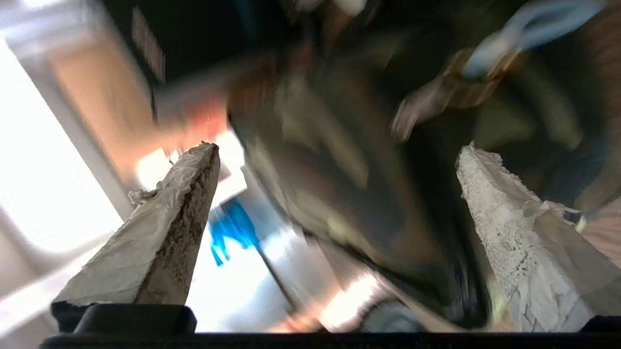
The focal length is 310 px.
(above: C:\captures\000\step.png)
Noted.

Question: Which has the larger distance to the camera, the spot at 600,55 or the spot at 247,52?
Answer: The spot at 247,52.

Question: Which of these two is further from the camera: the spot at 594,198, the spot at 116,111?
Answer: The spot at 116,111.

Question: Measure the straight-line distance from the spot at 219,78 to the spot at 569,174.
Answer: About 39.3 cm.

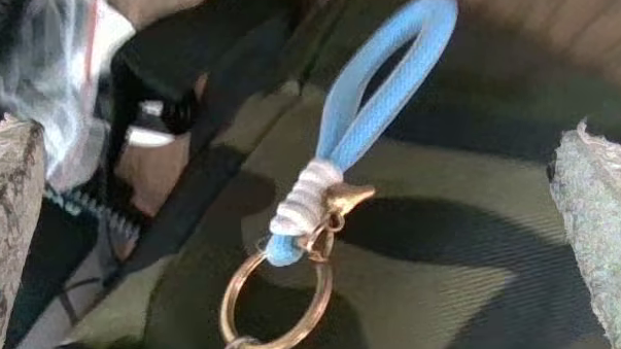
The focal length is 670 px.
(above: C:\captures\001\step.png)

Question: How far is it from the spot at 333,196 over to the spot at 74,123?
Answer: About 24.7 cm.

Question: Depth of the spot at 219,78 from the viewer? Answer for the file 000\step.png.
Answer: About 40.8 cm.

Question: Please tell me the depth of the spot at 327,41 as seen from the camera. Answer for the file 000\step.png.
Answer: About 45.0 cm.

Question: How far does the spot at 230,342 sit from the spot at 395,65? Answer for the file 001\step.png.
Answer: About 10.1 cm.

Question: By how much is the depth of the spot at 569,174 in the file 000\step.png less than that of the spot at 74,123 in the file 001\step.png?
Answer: 10.4 cm.

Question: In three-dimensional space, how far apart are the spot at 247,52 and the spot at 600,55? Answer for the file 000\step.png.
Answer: About 35.9 cm.

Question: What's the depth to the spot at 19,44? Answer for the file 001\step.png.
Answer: About 33.0 cm.

